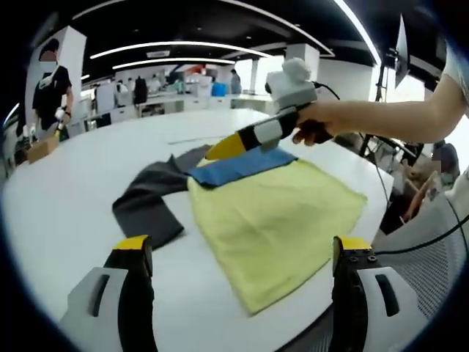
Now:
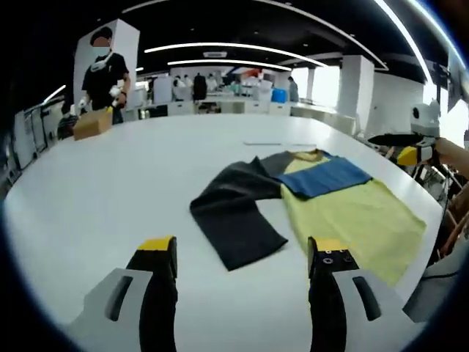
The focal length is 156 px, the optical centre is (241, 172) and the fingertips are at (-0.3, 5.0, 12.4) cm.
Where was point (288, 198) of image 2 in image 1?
[193, 189]
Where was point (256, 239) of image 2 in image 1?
[160, 228]
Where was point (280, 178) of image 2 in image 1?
[190, 172]
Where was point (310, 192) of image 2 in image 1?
[217, 181]
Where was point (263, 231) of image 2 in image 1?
[166, 221]
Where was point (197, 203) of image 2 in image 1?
[118, 203]
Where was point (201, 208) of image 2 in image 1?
[120, 207]
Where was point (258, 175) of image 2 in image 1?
[169, 172]
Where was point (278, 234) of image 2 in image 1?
[178, 222]
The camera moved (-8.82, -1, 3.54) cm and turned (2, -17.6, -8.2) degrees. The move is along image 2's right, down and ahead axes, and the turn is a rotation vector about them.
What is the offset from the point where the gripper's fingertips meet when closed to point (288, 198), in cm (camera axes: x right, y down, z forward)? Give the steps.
Match in image 1: (193, 189)
Lens distortion: too large to triangulate
Depth ≈ 26.2 cm
Right of the camera ≈ 8.3 cm
Down from the camera ≈ 4.5 cm
Offset = (right, down, depth) - fingertips = (8.3, 4.5, 26.2) - (-0.3, 5.0, 12.4) = (8.6, -0.5, 13.8) cm
Would the fingertips close on that exact spot? no
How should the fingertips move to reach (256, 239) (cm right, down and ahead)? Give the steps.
Match in image 1: (160, 228)
Lens distortion: too large to triangulate
Depth ≈ 19.2 cm
Right of the camera ≈ 2.0 cm
Down from the camera ≈ 8.8 cm
Offset = (right, down, depth) - fingertips = (2.0, 8.8, 19.2) - (-0.3, 5.0, 12.4) = (2.3, 3.8, 6.8) cm
Would the fingertips close on that exact spot? no
